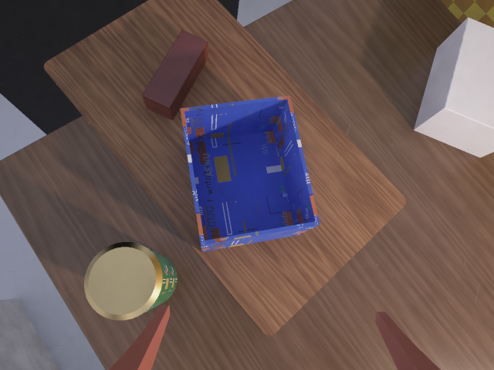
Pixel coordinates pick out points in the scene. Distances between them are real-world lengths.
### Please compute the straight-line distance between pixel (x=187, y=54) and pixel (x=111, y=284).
~27 centimeters.

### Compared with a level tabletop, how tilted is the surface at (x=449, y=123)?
~90 deg.

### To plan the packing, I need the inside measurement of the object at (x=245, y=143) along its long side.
~12 centimeters.

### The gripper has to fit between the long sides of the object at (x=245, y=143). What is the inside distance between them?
~10 centimeters.

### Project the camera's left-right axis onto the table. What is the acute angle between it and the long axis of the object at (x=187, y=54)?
~66 deg.

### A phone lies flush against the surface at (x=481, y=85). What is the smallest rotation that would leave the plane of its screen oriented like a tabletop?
~0 deg.

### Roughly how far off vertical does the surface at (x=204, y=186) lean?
~90 deg.

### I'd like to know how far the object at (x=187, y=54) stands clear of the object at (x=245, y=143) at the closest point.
~3 centimeters.

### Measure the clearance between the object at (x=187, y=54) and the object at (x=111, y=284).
~15 centimeters.

